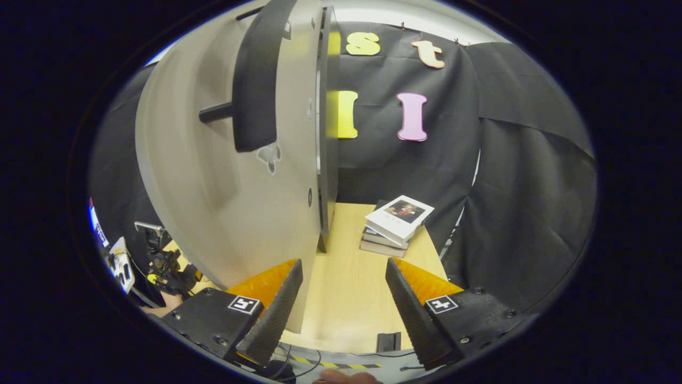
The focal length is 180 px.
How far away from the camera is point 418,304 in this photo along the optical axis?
2.76 inches

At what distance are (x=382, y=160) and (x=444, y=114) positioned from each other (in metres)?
0.43

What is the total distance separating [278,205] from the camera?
171 millimetres

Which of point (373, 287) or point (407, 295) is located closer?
point (407, 295)

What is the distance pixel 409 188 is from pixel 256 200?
31.18 inches

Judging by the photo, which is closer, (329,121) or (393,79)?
(329,121)

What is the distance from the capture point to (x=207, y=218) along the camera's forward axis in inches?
2.69

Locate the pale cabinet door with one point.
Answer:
(240, 176)

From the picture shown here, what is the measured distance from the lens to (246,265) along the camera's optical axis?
10.3 cm

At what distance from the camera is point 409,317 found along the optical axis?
2.83 inches

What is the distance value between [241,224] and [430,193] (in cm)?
87.9

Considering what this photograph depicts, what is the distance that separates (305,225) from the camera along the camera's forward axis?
278mm

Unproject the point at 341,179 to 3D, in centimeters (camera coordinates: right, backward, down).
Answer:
(-0.4, -82.0, -9.3)

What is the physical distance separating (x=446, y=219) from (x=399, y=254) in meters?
0.58

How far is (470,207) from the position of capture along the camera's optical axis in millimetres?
766

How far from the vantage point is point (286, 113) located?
167mm

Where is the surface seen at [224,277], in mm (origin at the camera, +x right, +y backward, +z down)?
(-73, -74, 57)

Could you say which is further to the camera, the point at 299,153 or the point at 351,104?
the point at 351,104
